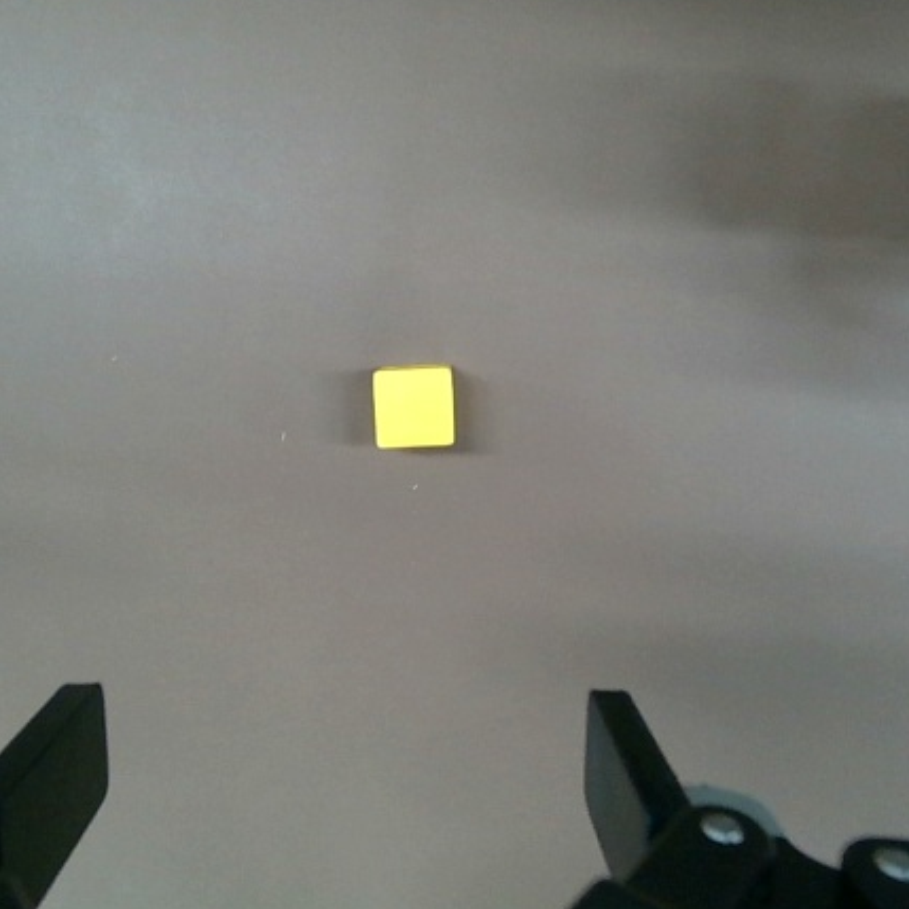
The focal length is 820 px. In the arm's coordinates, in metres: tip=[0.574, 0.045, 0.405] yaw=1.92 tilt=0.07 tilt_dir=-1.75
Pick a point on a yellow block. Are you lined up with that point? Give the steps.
Yellow block: pixel (414, 397)
Where the gripper would land: (422, 450)
Error right in the picture ≈ -0.004 m
Error up in the picture ≈ 0.040 m
Picture right, in the arm's axes = (cos(yaw), sin(yaw)) = (cos(1.92), sin(1.92)) = (-0.342, 0.940)
Picture up, in the arm's axes = (-sin(yaw), cos(yaw)) = (-0.940, -0.342)
Move = error right * picture right + error up * picture up = -0.004 * (-0.342, 0.940) + 0.040 * (-0.940, -0.342) = (-0.036, -0.017) m
New position = tip + move = (0.574, 0.045) + (-0.036, -0.017) = (0.538, 0.028) m
Length of the move = sqrt((-0.036)^2 + (-0.017)^2) = 0.040 m
Lined up (within 0.02 m)? 0.040 >= 0.02, so no
